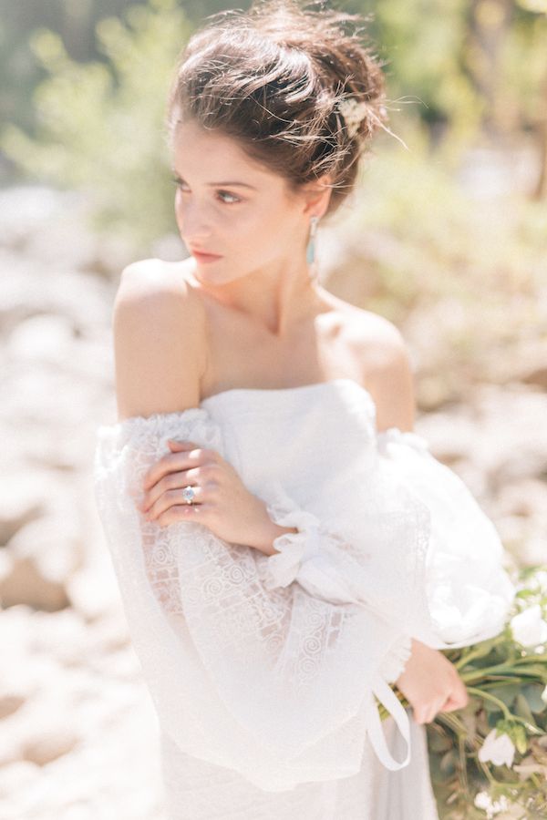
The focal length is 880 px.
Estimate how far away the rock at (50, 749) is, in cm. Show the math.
Opposite edges: (23, 758), (76, 736)
Physical size: about 17.0 cm
Size in pixels = sqrt((76 - 23)^2 + (758 - 736)^2) = 57 px
Distance = focal length * physical size / size in pixels = 880 * 17.0 / 57 = 262.5 cm
